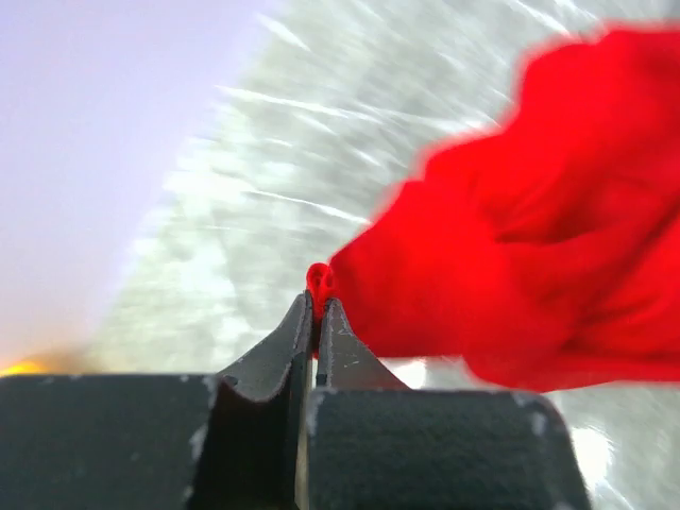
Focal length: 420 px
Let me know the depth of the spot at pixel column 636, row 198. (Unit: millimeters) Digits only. 287
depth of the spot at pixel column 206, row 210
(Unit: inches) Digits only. 17.3
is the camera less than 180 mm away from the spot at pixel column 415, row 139 no
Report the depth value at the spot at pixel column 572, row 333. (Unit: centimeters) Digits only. 28.2
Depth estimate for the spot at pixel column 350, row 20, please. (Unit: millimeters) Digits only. 430
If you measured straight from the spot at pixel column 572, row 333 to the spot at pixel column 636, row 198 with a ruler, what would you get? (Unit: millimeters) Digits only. 105
